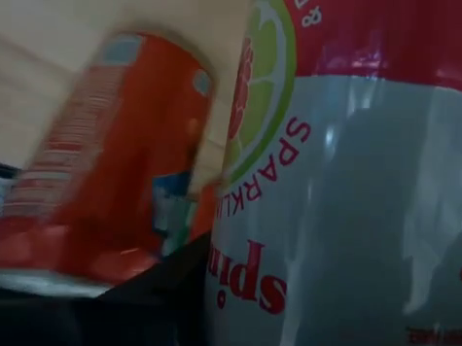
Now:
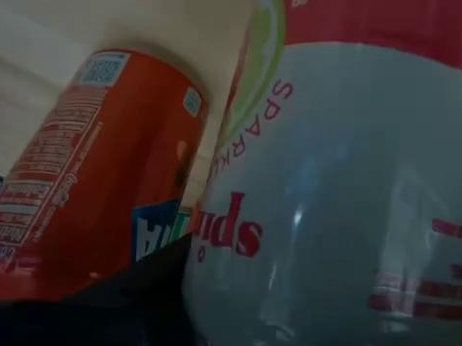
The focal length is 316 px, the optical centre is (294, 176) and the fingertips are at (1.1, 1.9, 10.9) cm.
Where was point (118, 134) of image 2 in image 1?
[136, 110]
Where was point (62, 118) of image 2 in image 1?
[85, 95]
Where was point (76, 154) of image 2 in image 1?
[101, 126]
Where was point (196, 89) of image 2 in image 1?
[205, 70]
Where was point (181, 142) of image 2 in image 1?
[192, 120]
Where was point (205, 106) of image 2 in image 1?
[213, 84]
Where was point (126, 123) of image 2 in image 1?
[144, 100]
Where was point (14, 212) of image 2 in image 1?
[46, 178]
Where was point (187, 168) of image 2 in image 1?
[198, 142]
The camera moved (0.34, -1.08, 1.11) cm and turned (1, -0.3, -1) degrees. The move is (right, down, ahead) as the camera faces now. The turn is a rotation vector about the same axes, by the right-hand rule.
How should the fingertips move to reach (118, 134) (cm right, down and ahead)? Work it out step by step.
In image 1: (136, 110)
Lens distortion: small
With the camera's turn undone = (136, 110) rotated by (-1, 0.3, 1) degrees = (140, 113)
Parallax in x = 140 − 118 = 22 px
Pixels from centre = 140 − 294 = -154 px
Depth = (focal length × move right − pixels from centre × move ahead) ÷ parallax = (316 × 0.34 − (-154) × 1.11) ÷ 22 = (107.44 − (-170.94)) ÷ 22 = 278.38 ÷ 22 = 12.7 cm
Right of the camera = (x − centre x) × depth ÷ focal length = (118 − 294) × 12.7 ÷ 316 = -7.1 cm
Down from the camera = (y − centre y) × depth ÷ focal length = (134 − 176) × 12.7 ÷ 316 = -1.7 cm
Offset = (right, down, depth) − fingertips = (-7.1, -1.7, 12.7) − (1.1, 1.9, 10.9) = (-8.2, -3.6, 1.8) cm
If I closed now, would that point be between the fingertips? no
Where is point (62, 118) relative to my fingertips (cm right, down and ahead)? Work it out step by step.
In image 1: (85, 95)
Lens distortion: small
With the camera's turn undone = (85, 95) rotated by (-1, 0.3, 1) degrees = (90, 98)
Parallax in x = 90 − 62 = 28 px
Pixels from centre = 90 − 294 = -204 px
Depth = (focal length × move right − pixels from centre × move ahead) ÷ parallax = (316 × 0.34 − (-204) × 1.11) ÷ 28 = (107.44 − (-226.44)) ÷ 28 = 333.88 ÷ 28 = 11.9 cm
Right of the camera ≈ -8.9 cm
Down from the camera ≈ -2.2 cm
Offset = (right, down, depth) − fingertips = (-8.9, -2.2, 11.9) − (1.1, 1.9, 10.9) = (-10.0, -4.1, 1.0) cm
If I closed now, would that point be between the fingertips? no
